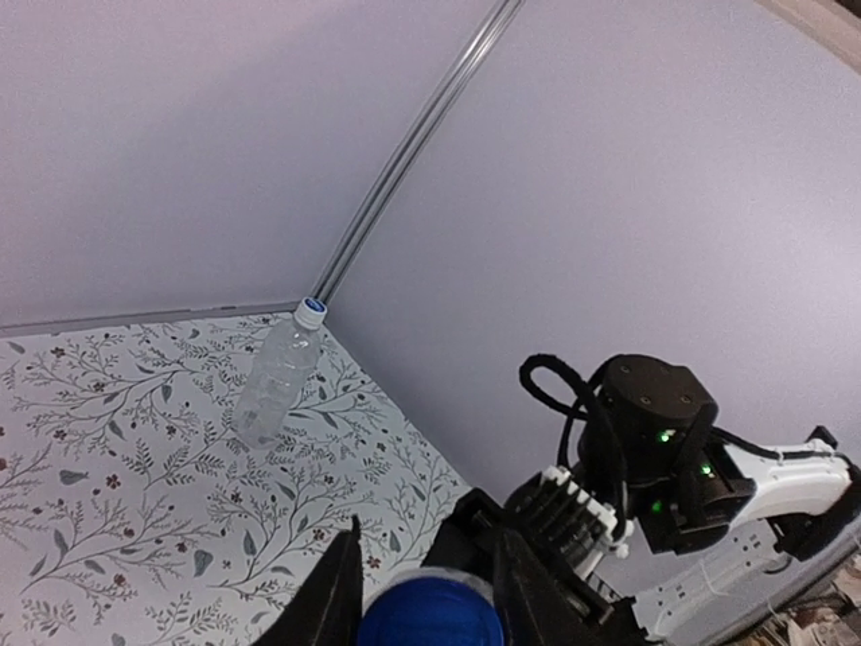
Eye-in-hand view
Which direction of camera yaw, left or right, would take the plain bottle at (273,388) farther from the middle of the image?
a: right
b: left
a: right
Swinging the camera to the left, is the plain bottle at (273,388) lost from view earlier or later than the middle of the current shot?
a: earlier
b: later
b: later
